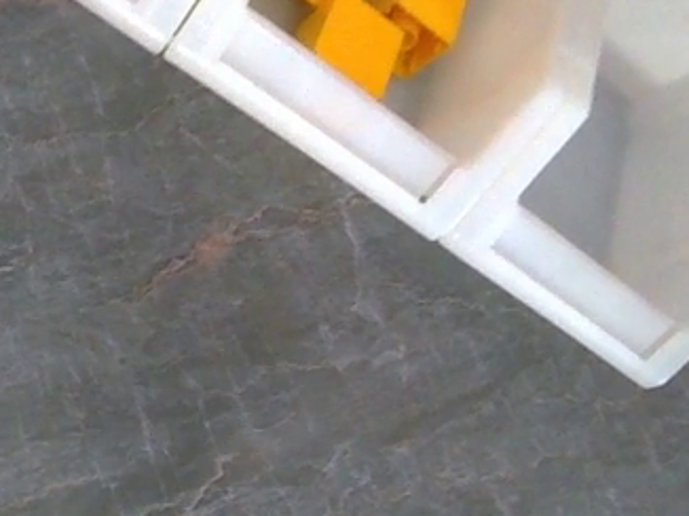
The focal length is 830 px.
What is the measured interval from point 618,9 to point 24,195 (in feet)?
0.980

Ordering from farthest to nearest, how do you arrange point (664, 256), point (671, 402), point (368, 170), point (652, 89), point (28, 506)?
point (652, 89) > point (671, 402) > point (664, 256) > point (368, 170) > point (28, 506)

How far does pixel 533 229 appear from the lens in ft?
1.038

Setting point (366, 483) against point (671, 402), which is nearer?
point (366, 483)

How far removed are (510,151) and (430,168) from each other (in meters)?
0.028

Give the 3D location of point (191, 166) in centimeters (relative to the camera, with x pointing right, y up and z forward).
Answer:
(-5.5, 3.3, 29.2)

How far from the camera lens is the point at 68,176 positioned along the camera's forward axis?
10.38 inches

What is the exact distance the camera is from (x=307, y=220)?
31.5 centimetres

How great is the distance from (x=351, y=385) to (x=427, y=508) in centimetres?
5.3

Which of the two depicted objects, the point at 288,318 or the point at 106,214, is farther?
the point at 288,318

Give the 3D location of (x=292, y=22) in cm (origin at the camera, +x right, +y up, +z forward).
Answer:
(-2.1, 9.5, 33.5)

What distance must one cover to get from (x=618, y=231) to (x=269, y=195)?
0.192 metres

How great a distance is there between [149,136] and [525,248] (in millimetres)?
144

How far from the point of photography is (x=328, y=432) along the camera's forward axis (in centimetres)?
29.3

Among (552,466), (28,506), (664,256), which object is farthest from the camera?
(664,256)

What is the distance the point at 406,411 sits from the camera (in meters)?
0.315

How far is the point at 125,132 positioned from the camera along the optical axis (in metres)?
0.281

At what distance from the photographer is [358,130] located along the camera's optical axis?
0.288m

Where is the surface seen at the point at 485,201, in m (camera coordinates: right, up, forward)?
(0.050, 0.020, 0.305)

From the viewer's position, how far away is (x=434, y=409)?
32.4cm

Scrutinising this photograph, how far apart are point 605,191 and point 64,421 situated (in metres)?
0.290

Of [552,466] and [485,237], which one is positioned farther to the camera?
[552,466]

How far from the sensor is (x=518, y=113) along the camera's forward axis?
11.56 inches
